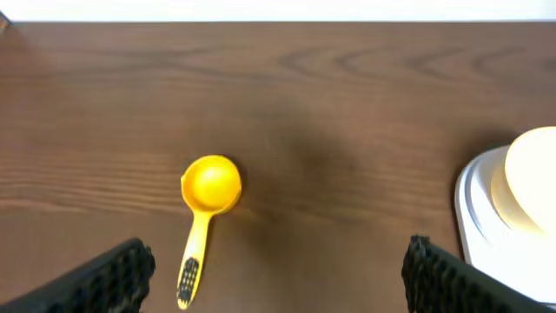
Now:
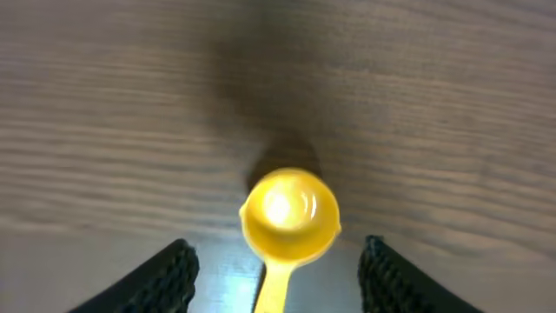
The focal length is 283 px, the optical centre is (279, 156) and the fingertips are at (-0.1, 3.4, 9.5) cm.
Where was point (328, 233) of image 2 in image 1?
[234, 192]
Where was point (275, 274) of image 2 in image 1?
[199, 221]
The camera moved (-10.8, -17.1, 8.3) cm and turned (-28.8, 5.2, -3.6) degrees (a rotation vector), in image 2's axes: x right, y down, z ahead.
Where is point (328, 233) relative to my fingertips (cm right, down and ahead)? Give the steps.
Same point in image 1: (234, 192)
Lens distortion: small
Corrected for the turn = (234, 192) rotated by (28.8, -5.2, 3.6) degrees = (205, 39)
Shift in y = 39 - 233 = -194 px
Pixels from centre = 39 - 156 = -117 px
Depth = (focal length * move down - pixels from centre * move ahead) / shift = (283 * (-17.1) - (-117) * 8.3) / (-194) = (-4839.3 - (-971.1)) / (-194) = -3868.2 / (-194) = 19.9 cm
Right of the camera = (x - centre x) * depth / focal length = (328 - 279) * 19.9 / 283 = 3.4 cm
Down from the camera = (y - centre y) * depth / focal length = (233 - 156) * 19.9 / 283 = 5.4 cm
Offset = (right, down, depth) - fingertips = (3.4, 5.4, 19.9) - (-0.1, 3.4, 9.5) = (3.5, 2.0, 10.4) cm
Between the fingers? no
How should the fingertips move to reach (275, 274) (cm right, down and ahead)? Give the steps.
Same point in image 1: (199, 221)
Lens distortion: small
Corrected for the turn = (199, 221) rotated by (28.8, -5.2, 3.6) degrees = (169, 69)
Shift in y = 69 - 274 = -205 px
Pixels from centre = 69 - 156 = -87 px
Depth = (focal length * move down - pixels from centre * move ahead) / shift = (283 * (-17.1) - (-87) * 8.3) / (-205) = (-4839.3 - (-722.1)) / (-205) = -4117.2 / (-205) = 20.1 cm
Right of the camera = (x - centre x) * depth / focal length = (275 - 279) * 20.1 / 283 = -0.3 cm
Down from the camera = (y - centre y) * depth / focal length = (274 - 156) * 20.1 / 283 = 8.4 cm
Offset = (right, down, depth) - fingertips = (-0.3, 8.4, 20.1) - (-0.1, 3.4, 9.5) = (-0.2, 5.0, 10.6) cm
Between the fingers? no
